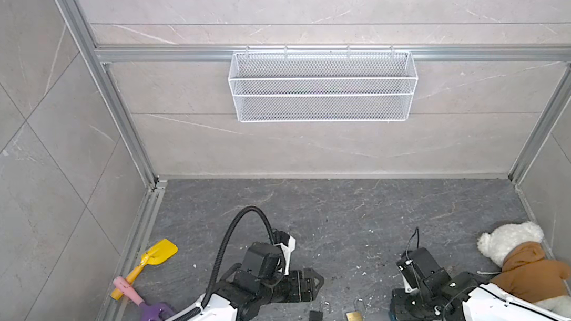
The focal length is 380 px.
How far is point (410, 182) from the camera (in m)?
1.219
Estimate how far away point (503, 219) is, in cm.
113.5
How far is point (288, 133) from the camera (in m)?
1.150
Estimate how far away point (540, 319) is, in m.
0.516
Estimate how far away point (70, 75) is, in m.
0.880
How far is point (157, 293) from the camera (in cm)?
97.4
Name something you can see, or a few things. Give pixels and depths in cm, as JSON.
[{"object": "pink purple toy shovel", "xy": [146, 311], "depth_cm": 94.0}, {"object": "yellow toy shovel", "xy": [165, 248], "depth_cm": 105.5}, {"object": "white wire mesh basket", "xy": [262, 92], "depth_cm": 95.6}]
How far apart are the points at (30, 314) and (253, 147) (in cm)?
69.5
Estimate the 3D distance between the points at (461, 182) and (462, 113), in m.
0.233
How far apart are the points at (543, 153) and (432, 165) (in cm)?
32.3
